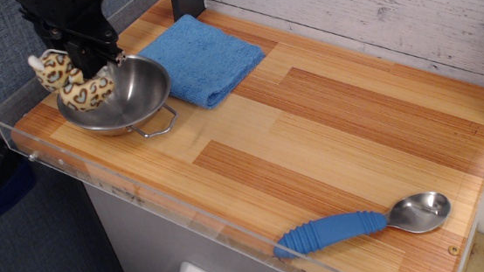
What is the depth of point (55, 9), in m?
0.386
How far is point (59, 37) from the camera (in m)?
0.436
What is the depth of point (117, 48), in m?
0.414
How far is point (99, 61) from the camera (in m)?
0.452
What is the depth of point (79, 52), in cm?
41.5
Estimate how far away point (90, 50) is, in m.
0.421
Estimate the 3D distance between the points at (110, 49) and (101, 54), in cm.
1.5
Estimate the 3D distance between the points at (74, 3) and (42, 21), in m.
0.045
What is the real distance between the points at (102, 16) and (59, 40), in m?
0.056
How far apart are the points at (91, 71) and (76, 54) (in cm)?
2.2
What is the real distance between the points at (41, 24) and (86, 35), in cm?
5.1
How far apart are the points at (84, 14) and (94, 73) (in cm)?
6.2
